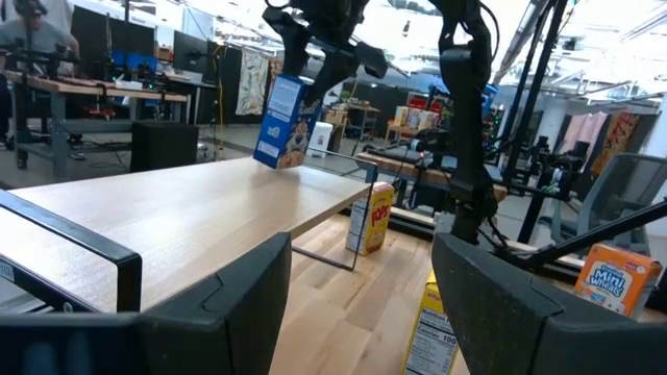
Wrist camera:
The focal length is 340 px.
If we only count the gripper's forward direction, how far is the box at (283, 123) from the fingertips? Approximately 34.5 centimeters
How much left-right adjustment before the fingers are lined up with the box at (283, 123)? Left 7.9 centimeters
